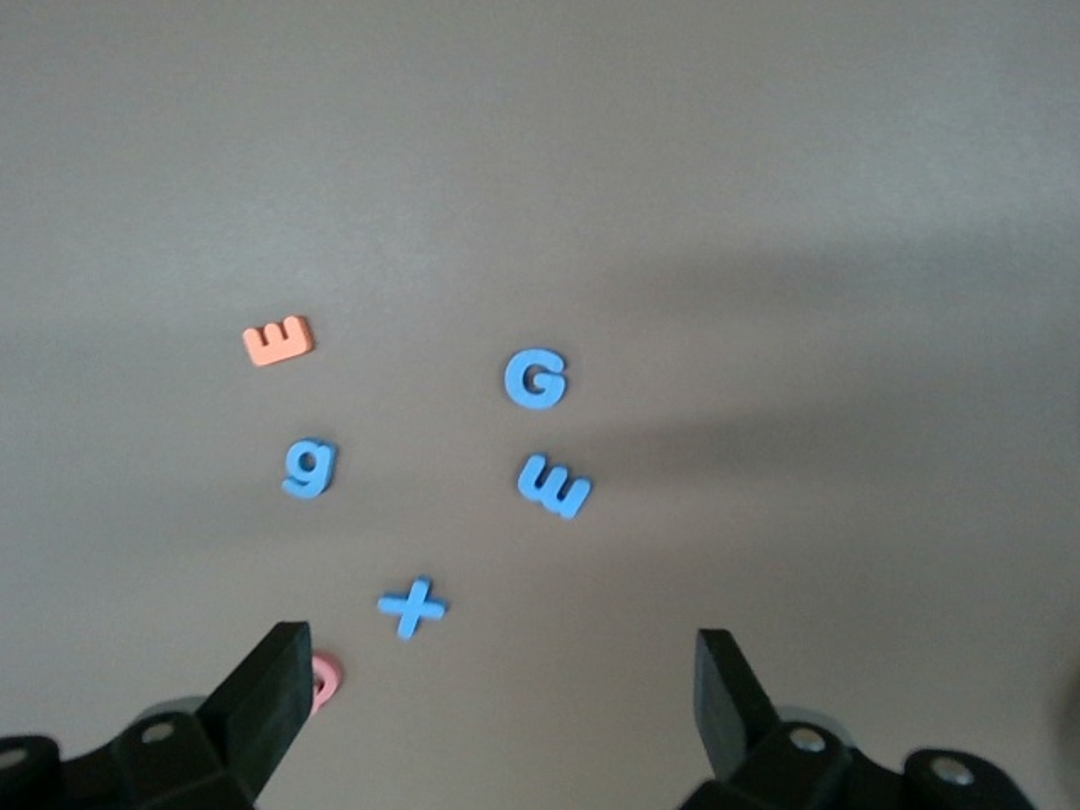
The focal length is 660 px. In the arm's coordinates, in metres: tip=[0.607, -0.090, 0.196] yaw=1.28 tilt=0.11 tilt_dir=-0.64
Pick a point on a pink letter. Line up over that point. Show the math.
Pink letter: pixel (326, 680)
Where the gripper would land: (539, 460)
Gap right in the image ≈ -0.131 m
Gap up in the image ≈ -0.136 m
Image right, in the arm's axes = (cos(yaw), sin(yaw)) = (cos(1.28), sin(1.28)) = (0.287, 0.958)
Image up, in the arm's axes = (-sin(yaw), cos(yaw)) = (-0.958, 0.287)
Move = gap right · image right + gap up · image up = -0.131 · (0.287, 0.958) + (-0.136) · (-0.958, 0.287) = (0.093, -0.165) m
Goal = tip + move = (0.607, -0.090) + (0.093, -0.165) = (0.700, -0.255) m
Length of the move = √(0.093² + (-0.165)²) = 0.189 m
Already lined up (within 0.02 m)? 0.189 ≥ 0.02, so no
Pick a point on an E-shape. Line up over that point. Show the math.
E-shape: pixel (557, 486)
Where the gripper would land: (539, 460)
Gap right in the image ≈ 0.010 m
Gap up in the image ≈ -0.015 m
Image right, in the arm's axes = (cos(yaw), sin(yaw)) = (cos(1.28), sin(1.28)) = (0.287, 0.958)
Image up, in the arm's axes = (-sin(yaw), cos(yaw)) = (-0.958, 0.287)
Move = gap right · image right + gap up · image up = 0.010 · (0.287, 0.958) + (-0.015) · (-0.958, 0.287) = (0.017, 0.005) m
Goal = tip + move = (0.607, -0.090) + (0.017, 0.005) = (0.624, -0.085) m
Length of the move = √(0.017² + 0.005²) = 0.018 m
Already lined up (within 0.02 m)? 0.018 < 0.02, so yes
